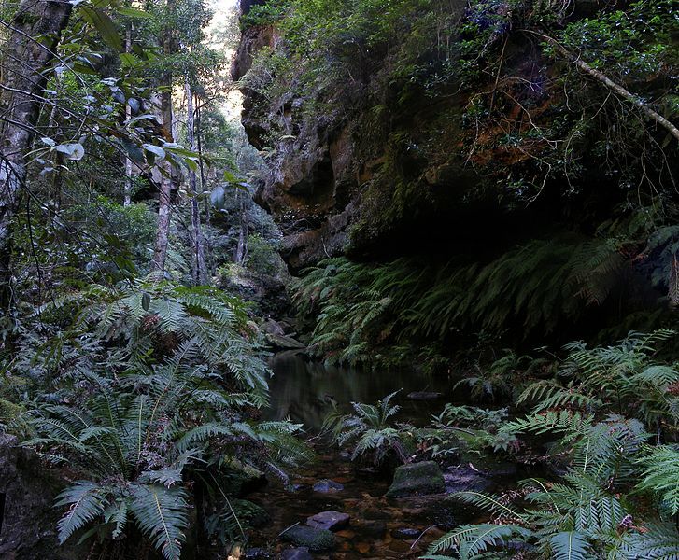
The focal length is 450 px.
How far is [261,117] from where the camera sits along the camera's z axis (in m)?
14.8

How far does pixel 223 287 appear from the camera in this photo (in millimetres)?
17453

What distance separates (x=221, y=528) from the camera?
256 cm

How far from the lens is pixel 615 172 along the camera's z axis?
15.7 feet

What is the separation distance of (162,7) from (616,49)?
35.6ft

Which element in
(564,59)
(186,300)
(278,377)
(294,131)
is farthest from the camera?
(294,131)

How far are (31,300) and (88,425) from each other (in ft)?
5.95

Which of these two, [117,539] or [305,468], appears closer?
[117,539]

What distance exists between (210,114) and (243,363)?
14.0m

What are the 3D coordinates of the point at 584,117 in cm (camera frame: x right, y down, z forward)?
(274, -182, 504)

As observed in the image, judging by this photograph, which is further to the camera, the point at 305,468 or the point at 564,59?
the point at 564,59

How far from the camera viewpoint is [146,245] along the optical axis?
10867mm

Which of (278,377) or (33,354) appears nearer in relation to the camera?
(33,354)

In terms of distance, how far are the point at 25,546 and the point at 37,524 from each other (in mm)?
85

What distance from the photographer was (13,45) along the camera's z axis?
2311 mm

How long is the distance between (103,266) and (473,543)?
6.08ft

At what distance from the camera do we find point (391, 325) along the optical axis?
10031 mm

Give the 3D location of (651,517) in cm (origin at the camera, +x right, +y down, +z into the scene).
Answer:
(130, 99, 187)

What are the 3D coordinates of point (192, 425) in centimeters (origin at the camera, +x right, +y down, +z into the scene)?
(-92, 91, 282)

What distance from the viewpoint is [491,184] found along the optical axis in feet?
21.9

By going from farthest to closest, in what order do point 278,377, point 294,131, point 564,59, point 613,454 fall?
point 294,131, point 278,377, point 564,59, point 613,454

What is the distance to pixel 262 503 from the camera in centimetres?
326

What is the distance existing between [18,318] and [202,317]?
1.07m
